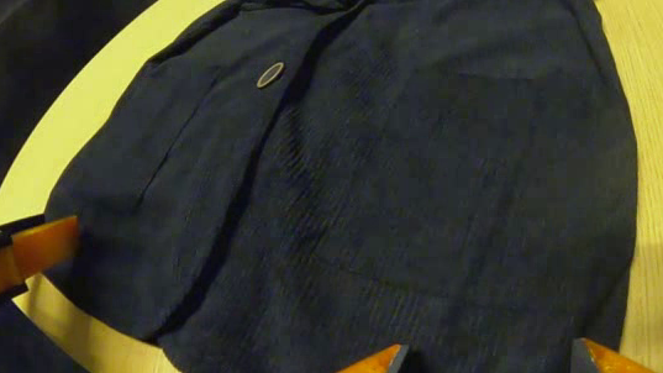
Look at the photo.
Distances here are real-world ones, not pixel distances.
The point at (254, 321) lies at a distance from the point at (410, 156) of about eleven centimetres.
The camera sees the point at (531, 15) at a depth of twenty-three centimetres.
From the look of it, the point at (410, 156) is eighteen centimetres from the camera.
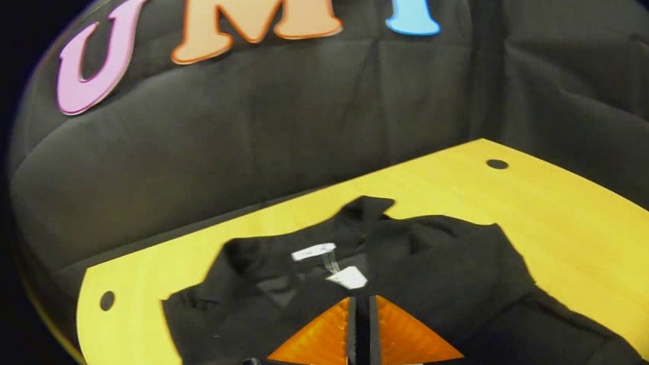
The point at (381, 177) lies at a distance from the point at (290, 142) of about twenty centimetres.
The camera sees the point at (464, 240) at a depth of twenty-two centimetres.
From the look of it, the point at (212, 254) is thirty-four centimetres from the camera.
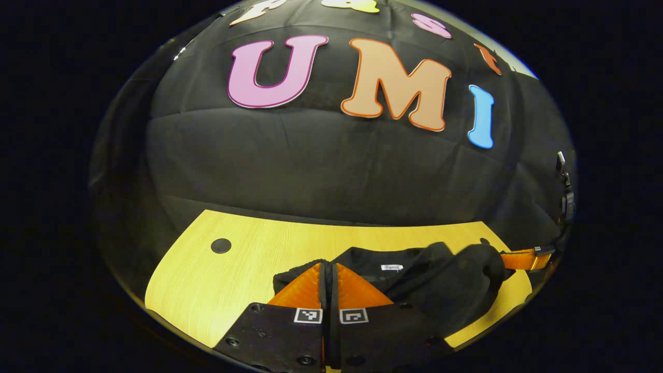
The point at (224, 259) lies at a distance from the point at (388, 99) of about sixty centimetres.
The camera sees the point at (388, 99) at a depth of thirty-six centimetres.
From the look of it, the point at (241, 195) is forty-seven centimetres from the camera.
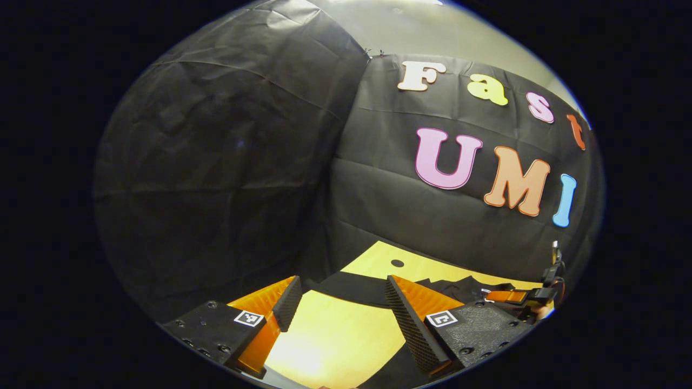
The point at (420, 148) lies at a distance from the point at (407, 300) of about eighty-two centimetres.
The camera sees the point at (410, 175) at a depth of seventy-nine centimetres.
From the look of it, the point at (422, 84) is seventy centimetres from the camera.
